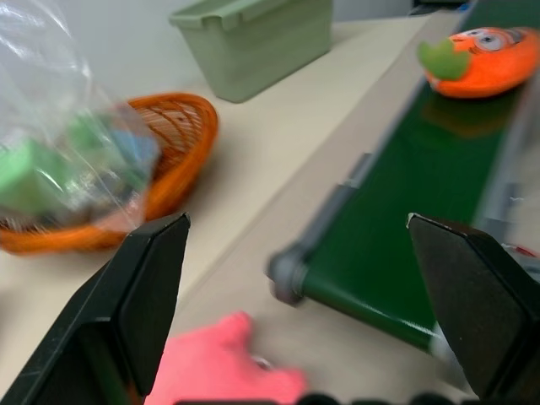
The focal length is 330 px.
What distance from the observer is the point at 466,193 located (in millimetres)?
211

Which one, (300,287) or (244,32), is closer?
(300,287)

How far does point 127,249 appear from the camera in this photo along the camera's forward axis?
0.073 meters

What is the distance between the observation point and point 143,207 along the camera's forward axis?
29.4 cm

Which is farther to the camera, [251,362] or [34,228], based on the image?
[34,228]

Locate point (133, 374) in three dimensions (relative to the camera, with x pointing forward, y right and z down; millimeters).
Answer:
(65, -27, 34)

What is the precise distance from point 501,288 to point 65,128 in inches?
13.26

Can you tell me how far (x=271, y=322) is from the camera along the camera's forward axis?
0.809 ft

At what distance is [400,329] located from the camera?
0.542 ft

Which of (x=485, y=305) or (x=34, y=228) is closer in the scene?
(x=485, y=305)

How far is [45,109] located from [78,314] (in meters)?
0.298

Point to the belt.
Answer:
[396,228]

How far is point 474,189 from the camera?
0.694 feet

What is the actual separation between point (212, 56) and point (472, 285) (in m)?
0.526

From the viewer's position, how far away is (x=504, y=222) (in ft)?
0.617

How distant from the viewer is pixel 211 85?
0.588 meters

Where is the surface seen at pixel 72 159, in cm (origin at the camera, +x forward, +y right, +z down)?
(29.6, -17.7, -4.0)

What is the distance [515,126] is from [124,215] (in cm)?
31.7
